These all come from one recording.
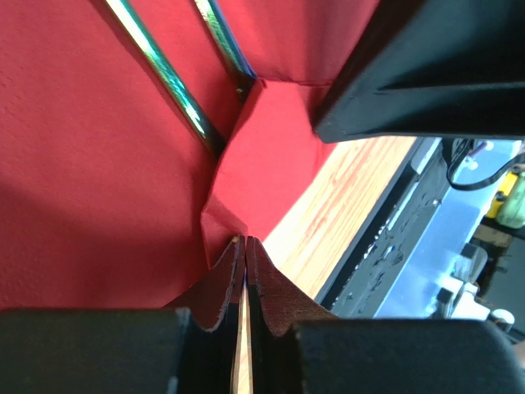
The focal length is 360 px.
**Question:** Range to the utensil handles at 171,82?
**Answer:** about 3.8 inches

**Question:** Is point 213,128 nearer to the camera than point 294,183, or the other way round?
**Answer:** point 213,128

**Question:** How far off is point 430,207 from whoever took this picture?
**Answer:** about 14.8 inches

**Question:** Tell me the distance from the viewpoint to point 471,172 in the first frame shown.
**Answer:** about 18.2 inches

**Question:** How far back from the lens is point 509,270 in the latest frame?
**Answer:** about 137.8 inches

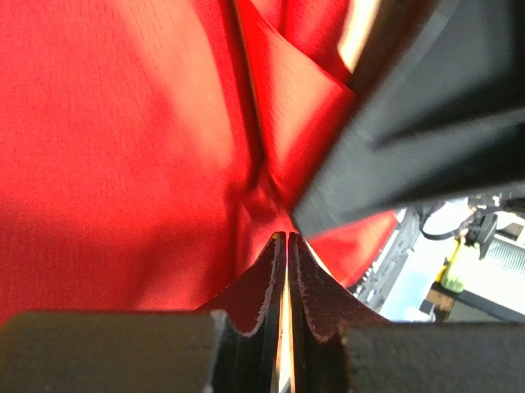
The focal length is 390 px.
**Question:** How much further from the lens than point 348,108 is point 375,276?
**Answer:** about 9.8 inches

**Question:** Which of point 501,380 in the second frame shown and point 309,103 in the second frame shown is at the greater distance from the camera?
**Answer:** point 309,103 in the second frame shown

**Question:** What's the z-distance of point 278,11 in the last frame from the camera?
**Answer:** about 4.8 inches

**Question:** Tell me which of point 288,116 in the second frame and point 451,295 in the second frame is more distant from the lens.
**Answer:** point 451,295 in the second frame

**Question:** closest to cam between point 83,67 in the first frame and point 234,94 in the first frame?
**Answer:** point 83,67 in the first frame

